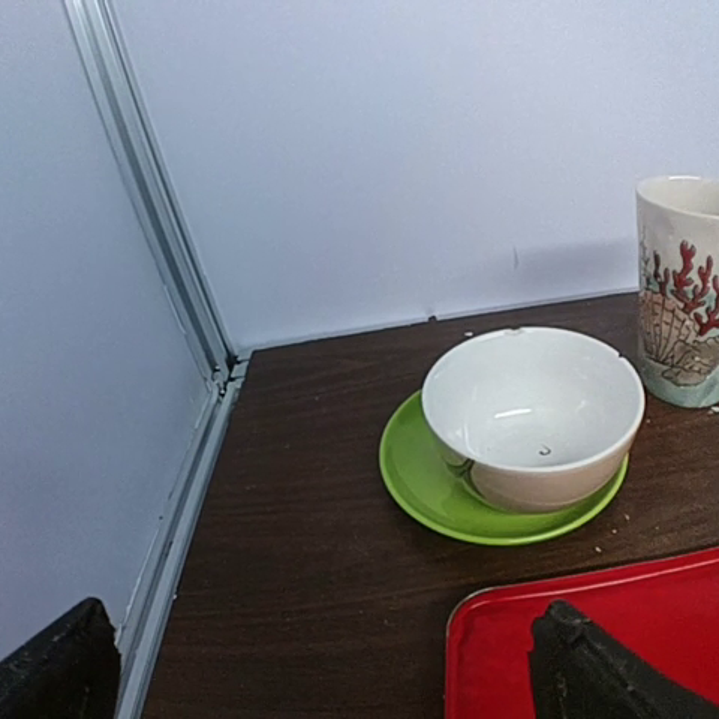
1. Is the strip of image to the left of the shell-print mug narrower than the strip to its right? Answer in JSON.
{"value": "no"}
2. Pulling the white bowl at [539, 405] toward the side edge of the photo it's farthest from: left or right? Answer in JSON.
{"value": "left"}
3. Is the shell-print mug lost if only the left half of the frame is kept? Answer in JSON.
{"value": "yes"}
